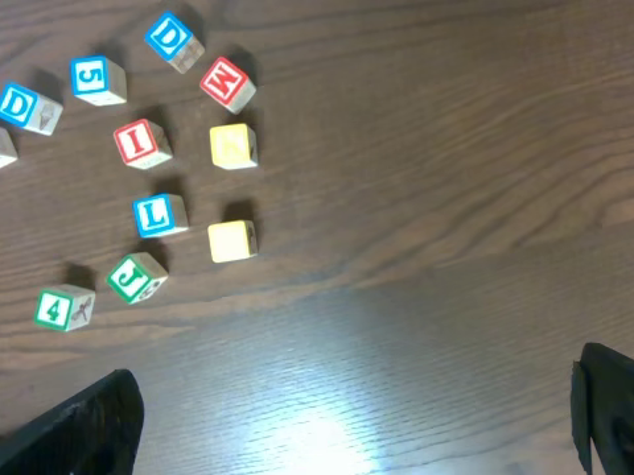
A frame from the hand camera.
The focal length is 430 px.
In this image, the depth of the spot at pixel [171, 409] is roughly 39.2cm.
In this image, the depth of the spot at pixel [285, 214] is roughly 37.8cm.
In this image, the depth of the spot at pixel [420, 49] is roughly 36.4cm.
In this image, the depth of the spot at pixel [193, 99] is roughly 38.4cm.
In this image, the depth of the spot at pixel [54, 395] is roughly 40.3cm.
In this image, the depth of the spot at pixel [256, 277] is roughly 38.2cm.
